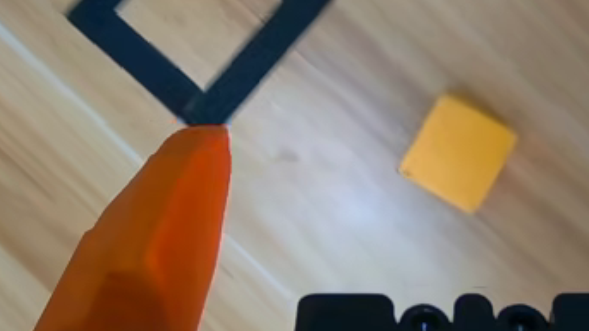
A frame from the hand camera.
(1) From the camera, how far is the yellow cube located at (455, 156)? (in cm)
Solution: 31
(2) Hey, how wide's the yellow cube located at (455, 156)? (in cm)
Solution: 4
